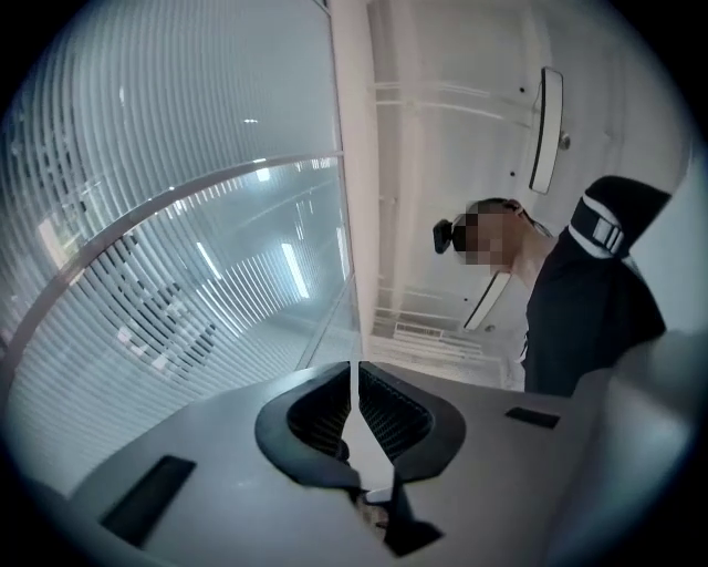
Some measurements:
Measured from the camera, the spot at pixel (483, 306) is 179 cm away.
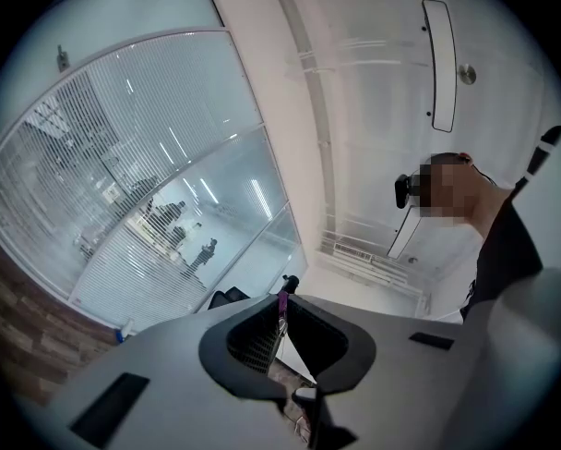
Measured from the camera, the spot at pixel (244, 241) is 151 cm away.
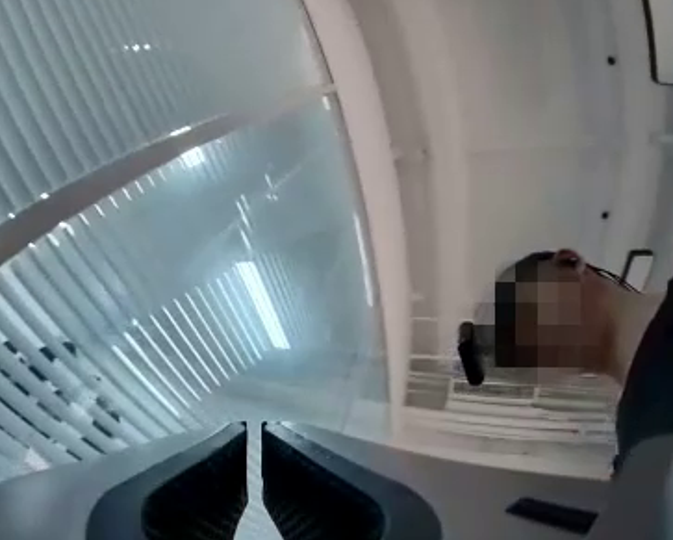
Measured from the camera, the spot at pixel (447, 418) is 270 cm away.
